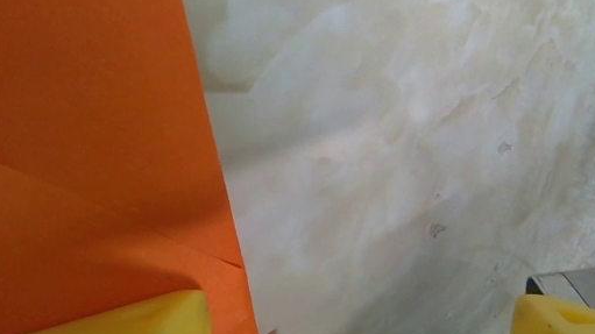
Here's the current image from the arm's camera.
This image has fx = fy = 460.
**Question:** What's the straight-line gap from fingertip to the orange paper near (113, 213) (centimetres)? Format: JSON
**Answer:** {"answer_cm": 5.1}

